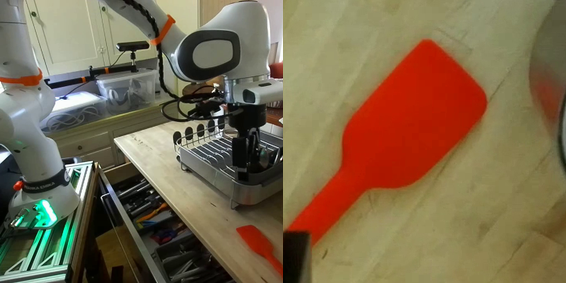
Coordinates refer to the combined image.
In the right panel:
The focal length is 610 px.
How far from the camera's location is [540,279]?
1.289 ft

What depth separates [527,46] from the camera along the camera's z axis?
332 mm

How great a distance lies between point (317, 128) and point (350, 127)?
0.067 ft

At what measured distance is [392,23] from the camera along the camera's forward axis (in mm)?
325

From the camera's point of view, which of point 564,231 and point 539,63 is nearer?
point 539,63

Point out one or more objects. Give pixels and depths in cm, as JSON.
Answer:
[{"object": "red spatula", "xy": [415, 120], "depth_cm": 34.1}]

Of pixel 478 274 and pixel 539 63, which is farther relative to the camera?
pixel 478 274

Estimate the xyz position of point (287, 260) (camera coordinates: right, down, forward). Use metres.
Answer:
(-0.031, 0.027, 0.134)

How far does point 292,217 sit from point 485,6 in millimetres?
168

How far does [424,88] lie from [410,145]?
0.03 metres

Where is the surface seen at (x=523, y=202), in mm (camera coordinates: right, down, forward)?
(58, 36, 369)

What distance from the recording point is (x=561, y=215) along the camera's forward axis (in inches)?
14.73

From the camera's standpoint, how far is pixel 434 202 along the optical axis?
1.211ft

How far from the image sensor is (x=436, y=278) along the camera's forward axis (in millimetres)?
392

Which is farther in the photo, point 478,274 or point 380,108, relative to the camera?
point 478,274

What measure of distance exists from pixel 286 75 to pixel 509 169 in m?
0.14

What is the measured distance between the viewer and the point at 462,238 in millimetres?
380

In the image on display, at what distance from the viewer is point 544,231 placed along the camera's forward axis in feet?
1.24
